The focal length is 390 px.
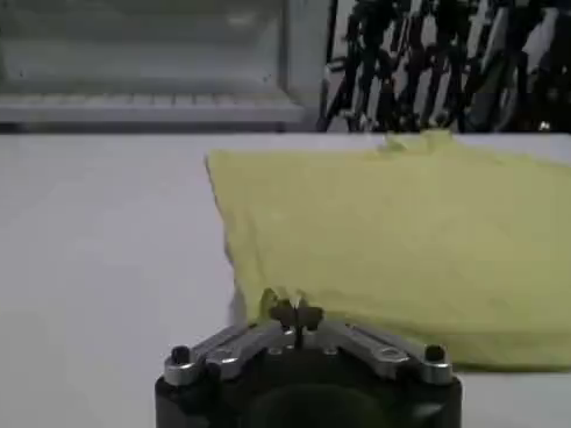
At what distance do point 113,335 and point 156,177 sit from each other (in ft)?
0.831

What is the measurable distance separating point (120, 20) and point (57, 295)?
1.183 metres

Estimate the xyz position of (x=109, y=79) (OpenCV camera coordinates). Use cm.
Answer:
(-56.5, -43.1, 121.3)

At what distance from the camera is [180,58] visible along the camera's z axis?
1.269m

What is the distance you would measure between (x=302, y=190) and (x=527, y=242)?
0.762 feet

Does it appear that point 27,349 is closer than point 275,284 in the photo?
Yes

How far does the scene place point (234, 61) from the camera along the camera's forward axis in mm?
1312

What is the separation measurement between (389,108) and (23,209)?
3.313 ft

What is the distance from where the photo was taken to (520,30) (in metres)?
1.298

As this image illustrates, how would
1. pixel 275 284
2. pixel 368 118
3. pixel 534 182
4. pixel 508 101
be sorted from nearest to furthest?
1. pixel 275 284
2. pixel 534 182
3. pixel 368 118
4. pixel 508 101

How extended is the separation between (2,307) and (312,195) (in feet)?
0.988

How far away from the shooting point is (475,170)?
1.807 feet

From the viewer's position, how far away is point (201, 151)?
1.774ft

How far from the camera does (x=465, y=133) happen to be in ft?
4.971

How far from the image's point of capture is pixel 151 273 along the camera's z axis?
0.291 metres

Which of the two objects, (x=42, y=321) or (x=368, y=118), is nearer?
(x=42, y=321)

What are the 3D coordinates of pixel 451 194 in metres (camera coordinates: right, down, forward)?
(0.200, -0.023, 0.469)

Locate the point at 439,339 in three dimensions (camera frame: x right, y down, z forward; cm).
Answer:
(9.7, 7.9, 24.5)

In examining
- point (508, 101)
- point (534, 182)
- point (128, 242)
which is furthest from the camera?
point (508, 101)

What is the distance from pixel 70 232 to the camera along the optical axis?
334 mm

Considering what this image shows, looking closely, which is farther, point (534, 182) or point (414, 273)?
point (534, 182)

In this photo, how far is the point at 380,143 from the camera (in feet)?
2.063

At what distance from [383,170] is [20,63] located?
121.9 cm
